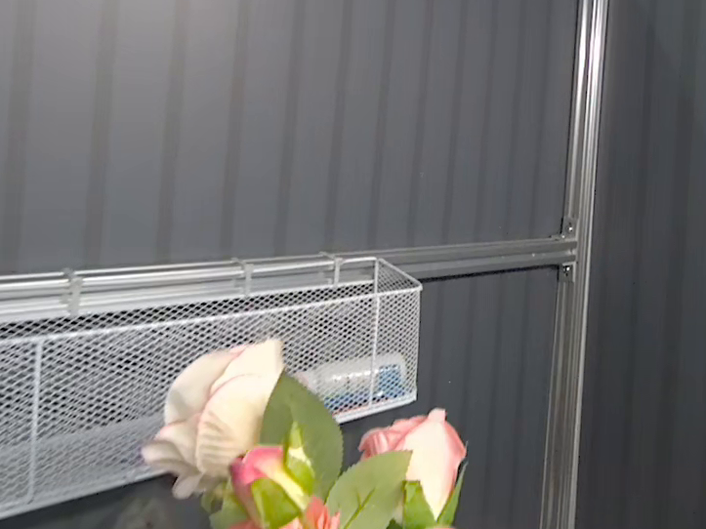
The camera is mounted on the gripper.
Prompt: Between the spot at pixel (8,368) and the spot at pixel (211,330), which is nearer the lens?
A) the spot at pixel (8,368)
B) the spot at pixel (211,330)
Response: A)

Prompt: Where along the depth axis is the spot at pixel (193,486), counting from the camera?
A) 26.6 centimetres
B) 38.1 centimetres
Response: B)

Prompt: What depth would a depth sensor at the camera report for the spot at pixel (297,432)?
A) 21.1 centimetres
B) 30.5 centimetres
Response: B)

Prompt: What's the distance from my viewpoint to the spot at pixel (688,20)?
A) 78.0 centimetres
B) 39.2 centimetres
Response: A)

